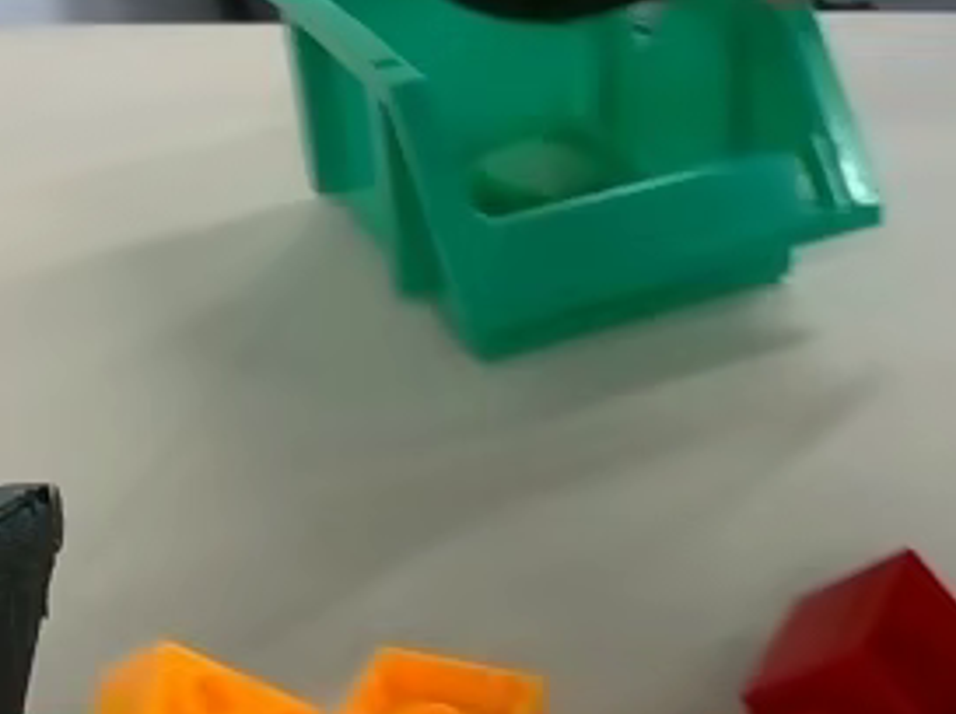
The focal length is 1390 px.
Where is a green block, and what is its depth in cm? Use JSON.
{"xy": [520, 225], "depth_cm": 35.9}
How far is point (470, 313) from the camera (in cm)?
37.1
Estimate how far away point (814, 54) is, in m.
0.399
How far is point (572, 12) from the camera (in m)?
0.357
